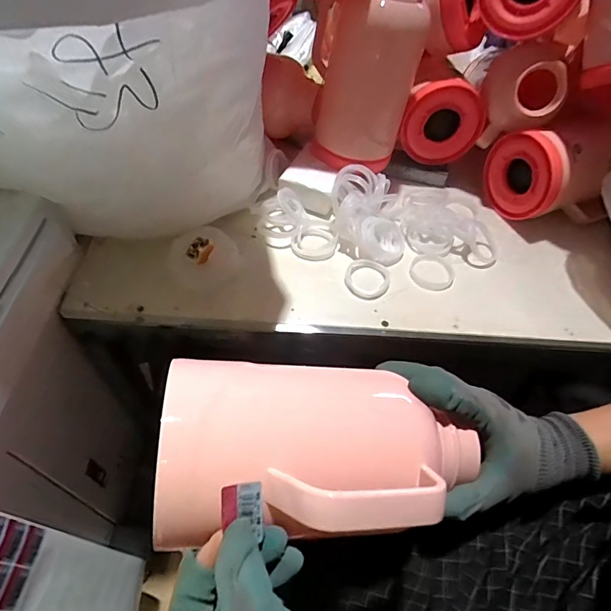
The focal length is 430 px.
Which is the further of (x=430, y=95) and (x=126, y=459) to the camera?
(x=126, y=459)

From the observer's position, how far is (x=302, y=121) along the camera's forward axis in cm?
75.4

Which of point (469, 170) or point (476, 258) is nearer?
point (476, 258)

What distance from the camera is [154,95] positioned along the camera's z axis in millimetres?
365

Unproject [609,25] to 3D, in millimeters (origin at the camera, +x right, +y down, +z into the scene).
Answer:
(463, -427, 654)

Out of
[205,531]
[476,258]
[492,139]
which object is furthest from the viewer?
[492,139]

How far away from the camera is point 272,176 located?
2.308 ft

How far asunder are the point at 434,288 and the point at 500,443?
11.79 inches

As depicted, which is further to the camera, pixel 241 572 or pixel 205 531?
pixel 205 531

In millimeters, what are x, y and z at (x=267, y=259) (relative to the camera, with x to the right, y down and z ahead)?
(-56, -67, 628)

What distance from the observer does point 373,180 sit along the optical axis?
68.5 centimetres

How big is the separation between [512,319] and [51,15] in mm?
591

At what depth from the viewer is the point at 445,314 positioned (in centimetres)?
59.0

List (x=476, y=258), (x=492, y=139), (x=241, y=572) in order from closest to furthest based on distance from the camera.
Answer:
(x=241, y=572) < (x=476, y=258) < (x=492, y=139)

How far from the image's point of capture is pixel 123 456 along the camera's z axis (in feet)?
2.59

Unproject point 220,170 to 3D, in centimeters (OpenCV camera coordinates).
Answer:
(-11.1, -17.6, 56.1)

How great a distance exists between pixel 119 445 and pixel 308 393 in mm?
591

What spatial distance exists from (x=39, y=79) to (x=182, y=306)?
0.30 metres

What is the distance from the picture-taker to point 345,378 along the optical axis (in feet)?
1.18

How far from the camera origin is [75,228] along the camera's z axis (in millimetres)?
577

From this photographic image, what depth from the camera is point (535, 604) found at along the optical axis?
0.37m

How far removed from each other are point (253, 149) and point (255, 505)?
47.1 cm

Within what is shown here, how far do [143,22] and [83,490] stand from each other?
0.72 meters
